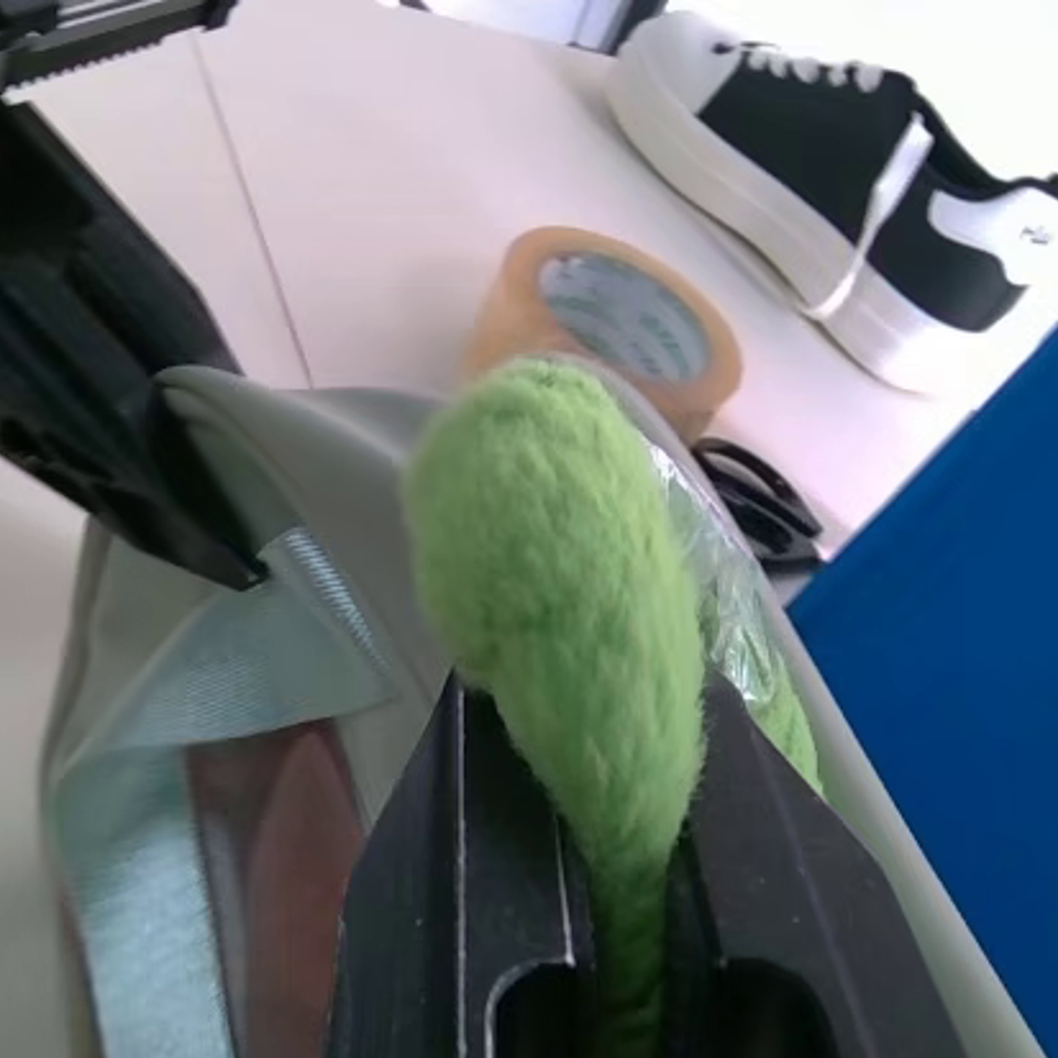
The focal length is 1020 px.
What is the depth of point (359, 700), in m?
0.14
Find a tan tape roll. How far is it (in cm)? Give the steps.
Position in the image: (580, 293)
Edges: (489, 292), (742, 367)
Size in the image = sqrt((742 - 489)^2 + (367 - 292)^2) = 264 px
Physical size ≈ 10.7 cm
Distance from the camera = focal length * physical size / size in the image = 1020 * 10.7 / 264 = 41.3 cm
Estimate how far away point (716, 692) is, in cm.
7.0
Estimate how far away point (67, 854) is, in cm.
16.8
